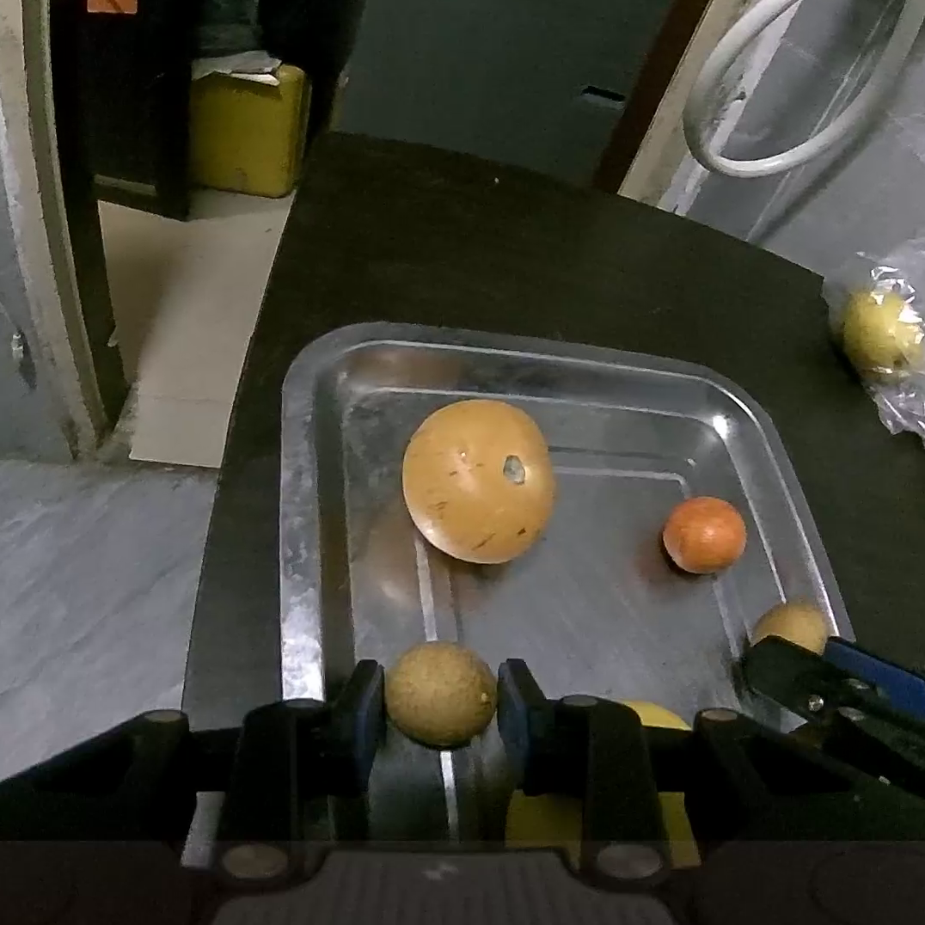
camera range to the round brown fruit at (442, 694):
14 cm
estimated width of the large orange fruit at (478, 481):
5 cm
camera proximity the steel tray vs the white hose:
the steel tray
